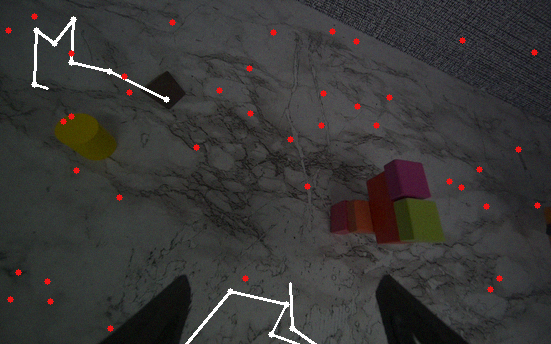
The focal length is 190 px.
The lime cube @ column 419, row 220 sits 4.7 inches from the gripper's fingertips.
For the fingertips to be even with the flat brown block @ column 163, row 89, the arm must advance 6.9 inches.
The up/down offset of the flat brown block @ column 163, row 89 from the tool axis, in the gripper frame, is 2.9 inches up.
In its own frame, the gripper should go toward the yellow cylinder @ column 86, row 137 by 6.6 inches left and 1.7 inches up.
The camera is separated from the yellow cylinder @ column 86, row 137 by 6.5 inches.
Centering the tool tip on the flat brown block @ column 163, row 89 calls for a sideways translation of 5.2 inches left.
